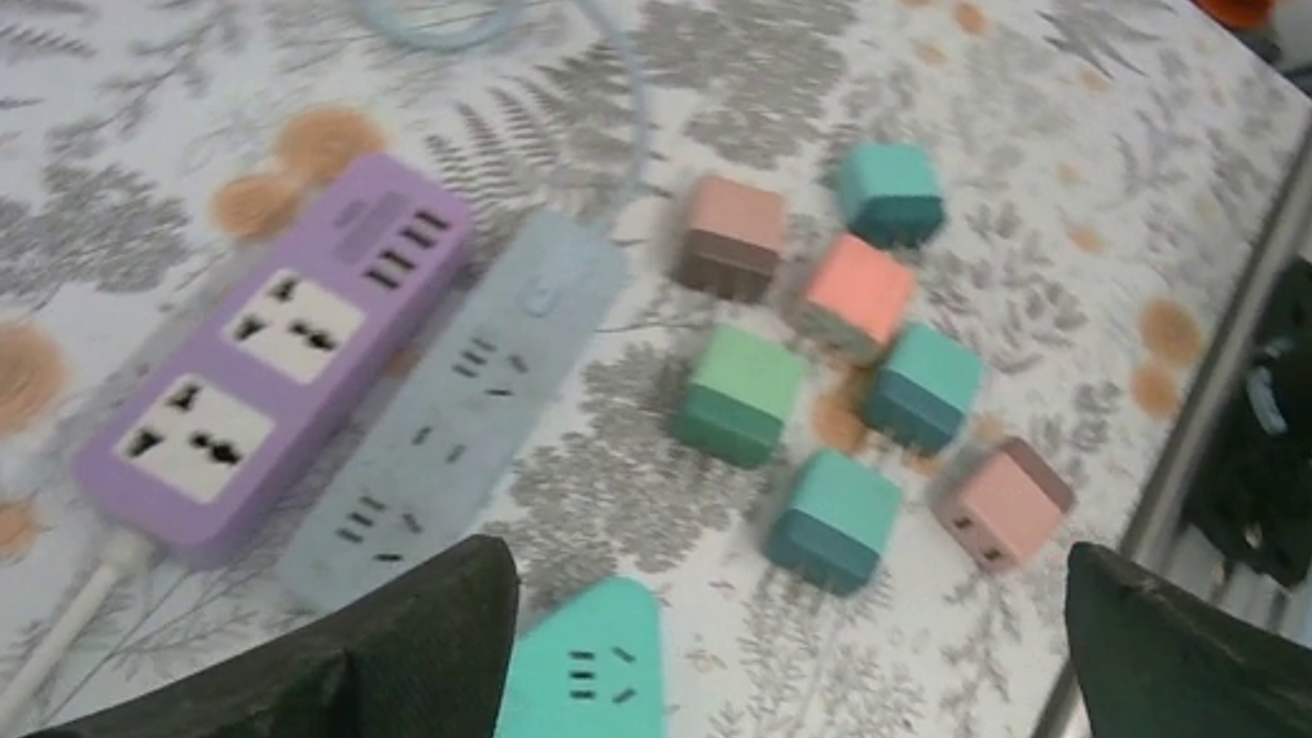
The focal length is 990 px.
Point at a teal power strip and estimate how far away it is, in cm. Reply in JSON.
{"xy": [416, 484], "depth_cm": 33.2}
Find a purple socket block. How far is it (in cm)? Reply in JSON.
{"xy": [230, 419], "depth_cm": 31.8}
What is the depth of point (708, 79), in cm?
47.9
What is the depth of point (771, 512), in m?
0.403
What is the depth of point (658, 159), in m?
0.451
